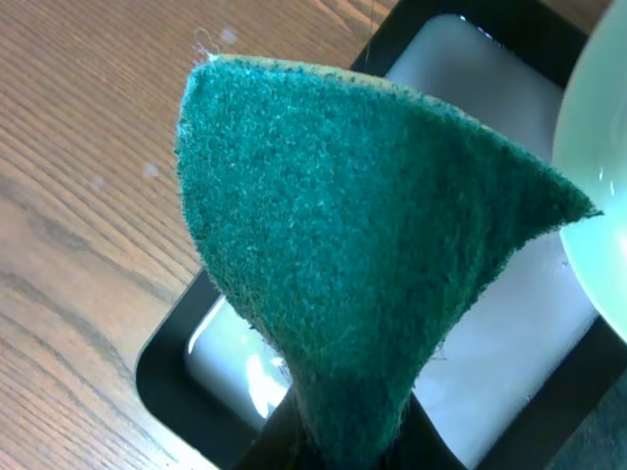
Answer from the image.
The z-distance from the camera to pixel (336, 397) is 6 cm.
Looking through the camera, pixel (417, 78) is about 23 cm away.
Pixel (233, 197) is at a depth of 7 cm.
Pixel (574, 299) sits 22 cm from the camera.
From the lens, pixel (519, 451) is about 21 cm away.
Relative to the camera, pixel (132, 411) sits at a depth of 26 cm.
